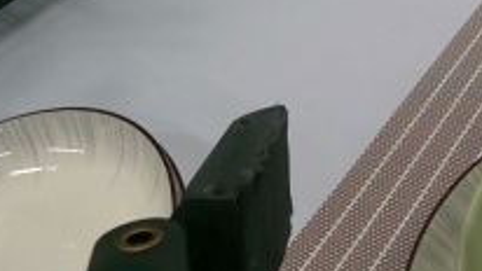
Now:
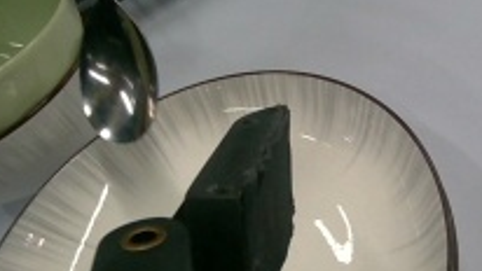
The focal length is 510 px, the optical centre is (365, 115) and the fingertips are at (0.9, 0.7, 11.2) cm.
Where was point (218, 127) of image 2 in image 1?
out of view
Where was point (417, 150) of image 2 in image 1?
[161, 161]
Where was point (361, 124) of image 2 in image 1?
[118, 144]
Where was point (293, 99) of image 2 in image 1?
[57, 132]
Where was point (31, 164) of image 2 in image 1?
out of view
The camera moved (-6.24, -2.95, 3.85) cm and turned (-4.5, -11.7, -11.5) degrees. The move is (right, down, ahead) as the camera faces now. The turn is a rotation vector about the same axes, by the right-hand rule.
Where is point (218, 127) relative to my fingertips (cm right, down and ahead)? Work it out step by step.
Match in image 1: out of view, so can't triangulate
Depth by eye ~ 24.4 cm
Right of the camera = (x - centre x) * depth / focal length = (218 - 365) * 24.4 / 510 = -7.0 cm
Down from the camera = (y - centre y) * depth / focal length = (127 - 115) * 24.4 / 510 = 0.6 cm
From the fingertips = (right, down, depth) - fingertips = (-7.0, 0.6, 24.4) - (0.9, 0.7, 11.2) = (-7.9, -0.1, 13.2) cm
Is that point where the fingertips would close? no
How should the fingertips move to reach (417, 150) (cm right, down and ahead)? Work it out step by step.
Match in image 1: (161, 161)
Lens distortion: small
Without the rotation = (161, 161) rotated by (4.5, 11.7, 11.5) degrees = (273, 90)
Disparity in x = 273 - 417 = -144 px
Pixels from centre = 273 - 365 = -92 px
Depth = (focal length * move right - pixels from centre * move ahead) / disparity = (510 * (-6.24) - (-92) * 3.85) / (-144) = (-3182.4 - (-354.2)) / (-144) = -2828.2 / (-144) = 19.6 cm
Right of the camera = (x - centre x) * depth / focal length = (417 - 365) * 19.6 / 510 = 2.0 cm
Down from the camera = (y - centre y) * depth / focal length = (150 - 115) * 19.6 / 510 = 1.3 cm
From the fingertips = (right, down, depth) - fingertips = (2.0, 1.3, 19.6) - (0.9, 0.7, 11.2) = (1.1, 0.6, 8.4) cm
Is that point where the fingertips would close? no
